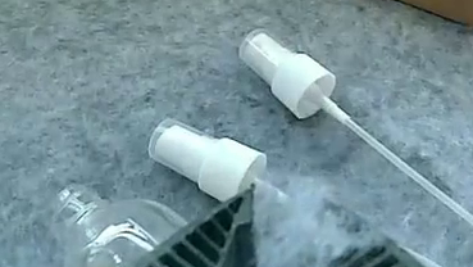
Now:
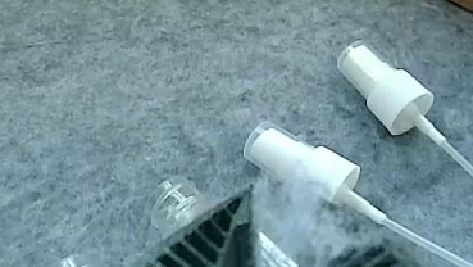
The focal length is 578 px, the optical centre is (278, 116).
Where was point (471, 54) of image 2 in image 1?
[372, 31]
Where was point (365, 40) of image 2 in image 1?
[268, 28]
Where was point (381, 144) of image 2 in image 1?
[289, 129]
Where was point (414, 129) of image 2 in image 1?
[321, 110]
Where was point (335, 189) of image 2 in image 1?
[240, 178]
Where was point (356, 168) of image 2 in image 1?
[262, 155]
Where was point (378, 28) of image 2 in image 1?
[281, 15]
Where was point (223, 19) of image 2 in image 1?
[123, 21]
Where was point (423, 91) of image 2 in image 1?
[324, 73]
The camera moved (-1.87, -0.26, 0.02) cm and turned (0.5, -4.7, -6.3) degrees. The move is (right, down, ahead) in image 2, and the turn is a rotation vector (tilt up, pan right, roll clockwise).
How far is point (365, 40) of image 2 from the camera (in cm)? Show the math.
In image 1: (268, 28)
Lens distortion: small
Corrected for the turn = (268, 28) rotated by (-0.5, 4.7, 6.3) degrees = (325, 35)
Disparity in x = 325 - 365 = -40 px
Pixels from centre = 325 - 278 = 47 px
Depth = (focal length · move right - pixels from centre · move ahead) / disparity = (578 · (-1.87) - 47 · 0.02) / (-40) = (-1080.86 - 0.94) / (-40) = -1081.8 / (-40) = 27.0 cm
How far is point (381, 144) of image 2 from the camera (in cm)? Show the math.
In image 1: (289, 129)
Lens distortion: small
Corrected for the turn = (289, 129) rotated by (-0.5, 4.7, 6.3) degrees = (335, 138)
Disparity in x = 335 - 381 = -46 px
Pixels from centre = 335 - 278 = 57 px
Depth = (focal length · move right - pixels from centre · move ahead) / disparity = (578 · (-1.87) - 57 · 0.02) / (-46) = (-1080.86 - 1.14) / (-46) = -1082 / (-46) = 23.5 cm
